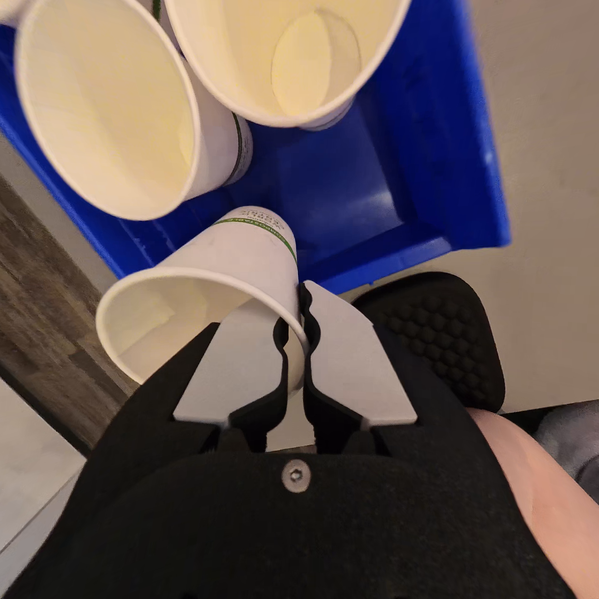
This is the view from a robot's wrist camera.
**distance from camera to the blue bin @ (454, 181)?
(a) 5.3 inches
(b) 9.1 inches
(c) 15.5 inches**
(a)

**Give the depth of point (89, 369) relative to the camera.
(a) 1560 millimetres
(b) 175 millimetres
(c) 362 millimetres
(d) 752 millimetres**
(a)

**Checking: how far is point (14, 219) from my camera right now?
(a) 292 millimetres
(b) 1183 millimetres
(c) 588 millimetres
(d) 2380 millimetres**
(b)

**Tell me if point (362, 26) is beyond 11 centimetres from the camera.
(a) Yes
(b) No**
(a)

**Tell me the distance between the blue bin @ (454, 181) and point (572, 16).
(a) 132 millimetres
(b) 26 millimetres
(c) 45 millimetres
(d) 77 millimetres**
(a)

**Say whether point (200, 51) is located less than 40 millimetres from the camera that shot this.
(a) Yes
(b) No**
(b)

